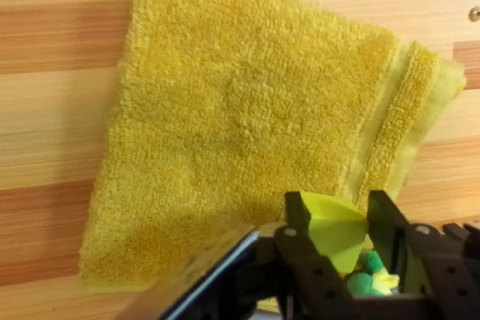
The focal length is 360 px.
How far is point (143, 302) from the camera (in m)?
0.09
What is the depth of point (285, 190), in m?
0.21
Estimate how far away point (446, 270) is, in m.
0.10
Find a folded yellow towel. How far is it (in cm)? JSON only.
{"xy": [242, 108], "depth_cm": 18.6}
